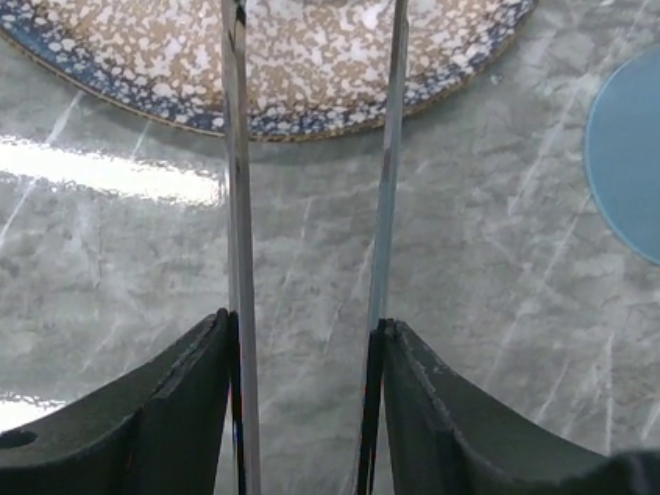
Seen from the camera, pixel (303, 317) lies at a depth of 9.9 in.
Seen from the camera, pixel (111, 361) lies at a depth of 9.4 in.
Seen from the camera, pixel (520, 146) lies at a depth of 10.7 in.
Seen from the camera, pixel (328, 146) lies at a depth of 10.1 in.
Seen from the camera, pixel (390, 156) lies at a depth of 10.1 in.
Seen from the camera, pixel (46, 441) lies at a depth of 2.9 in.
